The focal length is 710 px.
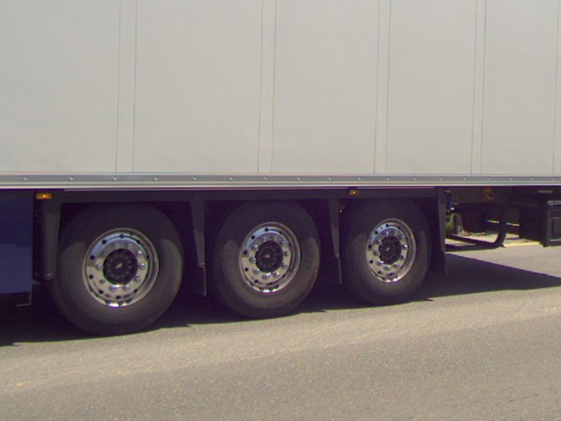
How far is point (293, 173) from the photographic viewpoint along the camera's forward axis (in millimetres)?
6252

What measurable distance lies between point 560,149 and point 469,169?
1.36m

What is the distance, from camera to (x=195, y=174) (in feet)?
19.1

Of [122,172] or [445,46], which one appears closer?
[122,172]

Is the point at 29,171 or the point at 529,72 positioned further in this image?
the point at 529,72

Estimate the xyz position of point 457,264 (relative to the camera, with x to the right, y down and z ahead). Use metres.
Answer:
(1.83, 0.53, 7.32)

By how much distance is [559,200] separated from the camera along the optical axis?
28.2 feet

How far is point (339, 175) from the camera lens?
21.2ft

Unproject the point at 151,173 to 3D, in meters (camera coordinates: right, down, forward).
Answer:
(-1.00, -0.29, 5.64)

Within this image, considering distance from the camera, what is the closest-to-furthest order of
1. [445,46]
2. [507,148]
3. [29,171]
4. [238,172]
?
[29,171] < [238,172] < [445,46] < [507,148]

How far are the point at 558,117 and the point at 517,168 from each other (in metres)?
0.83

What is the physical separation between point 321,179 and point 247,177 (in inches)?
27.4

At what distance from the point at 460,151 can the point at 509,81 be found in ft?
3.15

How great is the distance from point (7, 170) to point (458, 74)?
4264mm

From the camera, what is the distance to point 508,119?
738 cm

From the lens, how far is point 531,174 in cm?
759

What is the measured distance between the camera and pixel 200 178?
5943 mm

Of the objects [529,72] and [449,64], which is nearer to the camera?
[449,64]

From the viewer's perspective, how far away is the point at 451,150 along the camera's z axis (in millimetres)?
7026

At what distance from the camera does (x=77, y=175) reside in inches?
212

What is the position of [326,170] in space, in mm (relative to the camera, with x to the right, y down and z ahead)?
(425, -352, 6449)

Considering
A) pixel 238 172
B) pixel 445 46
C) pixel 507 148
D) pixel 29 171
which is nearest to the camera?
pixel 29 171

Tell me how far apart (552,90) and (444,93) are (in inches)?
61.4
